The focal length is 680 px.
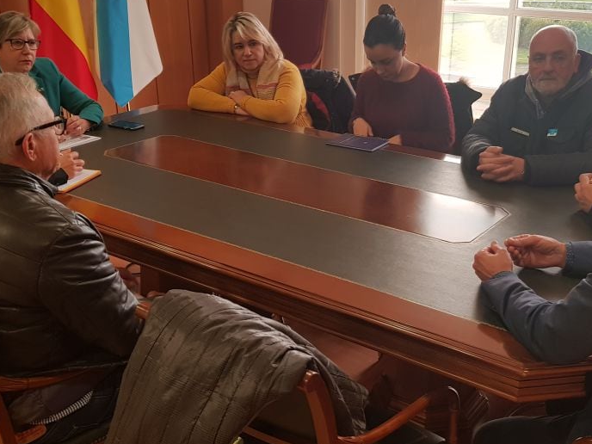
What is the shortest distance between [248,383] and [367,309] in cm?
43

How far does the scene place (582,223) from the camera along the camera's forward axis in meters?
1.86

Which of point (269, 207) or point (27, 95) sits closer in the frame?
point (27, 95)

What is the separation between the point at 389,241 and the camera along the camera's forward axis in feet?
5.87

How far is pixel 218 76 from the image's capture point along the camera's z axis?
3.27 meters

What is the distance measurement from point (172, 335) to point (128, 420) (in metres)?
0.20

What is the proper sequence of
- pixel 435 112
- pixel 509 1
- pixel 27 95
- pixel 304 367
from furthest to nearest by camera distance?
pixel 509 1 → pixel 435 112 → pixel 27 95 → pixel 304 367

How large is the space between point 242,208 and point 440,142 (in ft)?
4.00

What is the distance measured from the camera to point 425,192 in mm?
2133

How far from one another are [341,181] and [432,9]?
2.72 metres

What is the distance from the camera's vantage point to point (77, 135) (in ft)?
9.11

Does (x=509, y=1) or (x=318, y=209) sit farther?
(x=509, y=1)

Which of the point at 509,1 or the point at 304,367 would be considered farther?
the point at 509,1

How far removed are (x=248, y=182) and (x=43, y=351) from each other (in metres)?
0.93

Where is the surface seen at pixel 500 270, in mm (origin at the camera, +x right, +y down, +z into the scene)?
(447, 106, 1468)

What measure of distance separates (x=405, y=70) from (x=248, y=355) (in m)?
2.11

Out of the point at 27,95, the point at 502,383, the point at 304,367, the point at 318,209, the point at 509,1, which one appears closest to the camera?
the point at 304,367

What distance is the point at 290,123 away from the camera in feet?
9.89

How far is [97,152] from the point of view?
2611mm

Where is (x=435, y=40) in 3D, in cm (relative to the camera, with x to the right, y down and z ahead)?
(95, -123, 459)

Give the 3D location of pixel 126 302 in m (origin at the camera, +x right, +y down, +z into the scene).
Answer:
(-0.38, 0.18, 1.58)

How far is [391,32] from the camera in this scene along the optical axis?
2.78m

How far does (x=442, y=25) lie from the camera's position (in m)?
4.60
